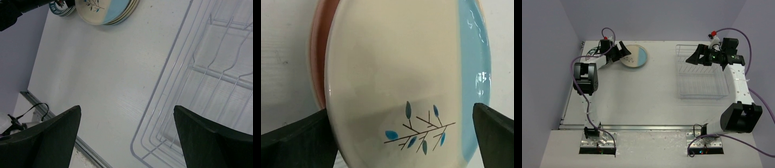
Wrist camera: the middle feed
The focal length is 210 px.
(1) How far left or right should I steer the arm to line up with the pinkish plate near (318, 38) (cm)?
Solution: Just about 5.8 centimetres to the left.
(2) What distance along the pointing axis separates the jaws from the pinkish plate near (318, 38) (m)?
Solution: 0.027 metres in the pointing direction.
